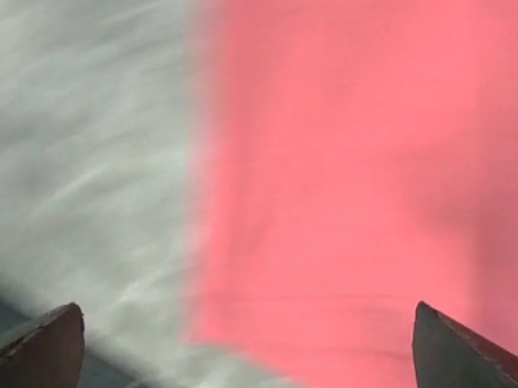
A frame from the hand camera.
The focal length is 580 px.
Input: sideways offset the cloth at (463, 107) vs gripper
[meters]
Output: 0.077m to the right, roughly.
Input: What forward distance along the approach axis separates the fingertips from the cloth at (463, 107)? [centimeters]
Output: 9.3cm from the fingertips.
